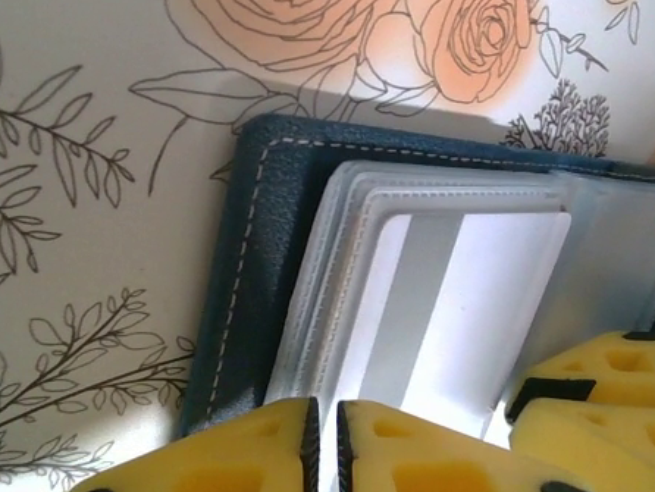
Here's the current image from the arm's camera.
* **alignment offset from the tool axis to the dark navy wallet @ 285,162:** Left: 0.7cm, then up: 4.2cm.
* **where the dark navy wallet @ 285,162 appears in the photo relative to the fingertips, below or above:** Above.
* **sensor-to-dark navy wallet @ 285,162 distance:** 8.5cm.
